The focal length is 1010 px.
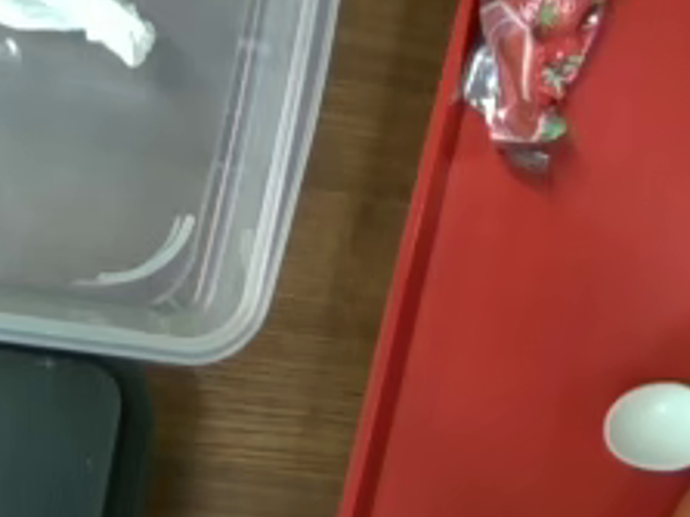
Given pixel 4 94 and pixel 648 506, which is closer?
pixel 4 94

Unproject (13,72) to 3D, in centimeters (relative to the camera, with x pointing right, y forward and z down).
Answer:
(-11.4, 35.5, -6.5)

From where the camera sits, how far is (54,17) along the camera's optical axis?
12.97 inches

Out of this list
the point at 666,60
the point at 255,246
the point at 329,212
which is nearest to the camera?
the point at 255,246

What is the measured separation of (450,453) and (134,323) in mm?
131

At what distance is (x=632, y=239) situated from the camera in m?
0.401

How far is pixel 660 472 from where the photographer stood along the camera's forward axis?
15.64 inches

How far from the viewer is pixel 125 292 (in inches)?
14.16

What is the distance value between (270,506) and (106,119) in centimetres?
14.8

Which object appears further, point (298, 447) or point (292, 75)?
point (298, 447)

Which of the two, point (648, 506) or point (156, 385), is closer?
point (156, 385)

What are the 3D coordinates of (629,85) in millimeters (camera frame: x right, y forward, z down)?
(118, 404, -72)

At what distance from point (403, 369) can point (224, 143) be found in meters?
0.106

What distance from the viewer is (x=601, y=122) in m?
0.400

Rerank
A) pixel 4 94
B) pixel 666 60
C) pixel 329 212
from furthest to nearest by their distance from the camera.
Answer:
pixel 666 60 → pixel 329 212 → pixel 4 94

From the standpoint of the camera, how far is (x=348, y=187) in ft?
1.253

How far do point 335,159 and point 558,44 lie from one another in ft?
0.325

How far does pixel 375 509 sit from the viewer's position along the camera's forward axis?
0.377m

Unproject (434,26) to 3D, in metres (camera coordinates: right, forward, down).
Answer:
(0.036, 0.391, -0.092)

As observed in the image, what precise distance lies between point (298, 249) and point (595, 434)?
136mm

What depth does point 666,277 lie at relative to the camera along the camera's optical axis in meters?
0.403

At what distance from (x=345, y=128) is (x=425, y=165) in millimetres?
34

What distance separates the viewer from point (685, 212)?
0.406m
